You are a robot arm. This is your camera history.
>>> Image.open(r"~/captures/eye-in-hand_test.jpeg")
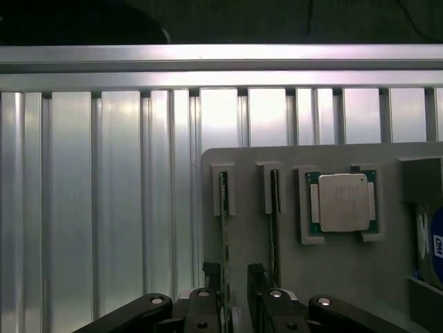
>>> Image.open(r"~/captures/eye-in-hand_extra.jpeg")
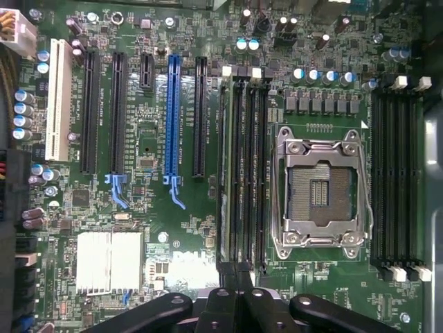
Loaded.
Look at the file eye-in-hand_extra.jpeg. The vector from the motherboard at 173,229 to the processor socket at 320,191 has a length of 5 in.
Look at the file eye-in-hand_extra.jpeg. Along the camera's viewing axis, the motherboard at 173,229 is 8 in out.
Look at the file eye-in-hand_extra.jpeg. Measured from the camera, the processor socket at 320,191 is 9 in away.
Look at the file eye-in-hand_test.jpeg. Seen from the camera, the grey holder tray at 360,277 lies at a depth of 8 in.
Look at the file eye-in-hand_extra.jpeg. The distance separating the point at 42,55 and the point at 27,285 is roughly 7 in.
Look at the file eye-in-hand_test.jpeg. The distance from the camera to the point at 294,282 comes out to 8 in.
